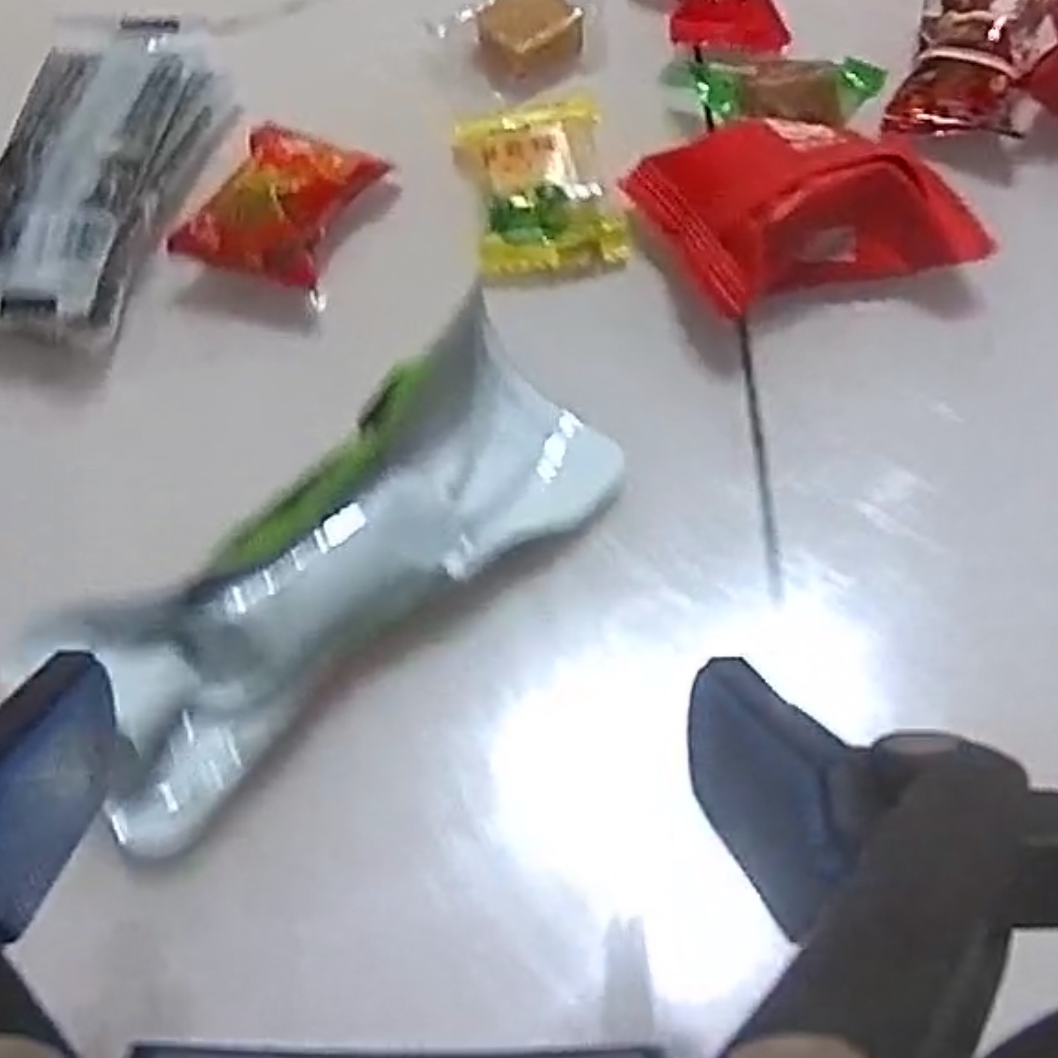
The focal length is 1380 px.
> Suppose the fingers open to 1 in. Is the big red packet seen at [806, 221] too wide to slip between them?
Yes.
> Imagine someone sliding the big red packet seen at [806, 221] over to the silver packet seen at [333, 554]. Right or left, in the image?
Left.
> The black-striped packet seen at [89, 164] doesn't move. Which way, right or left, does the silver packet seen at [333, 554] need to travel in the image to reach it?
Left.
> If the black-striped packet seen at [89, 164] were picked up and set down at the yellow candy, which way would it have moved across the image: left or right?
Right.
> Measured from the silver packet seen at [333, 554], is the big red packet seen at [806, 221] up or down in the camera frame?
Up.
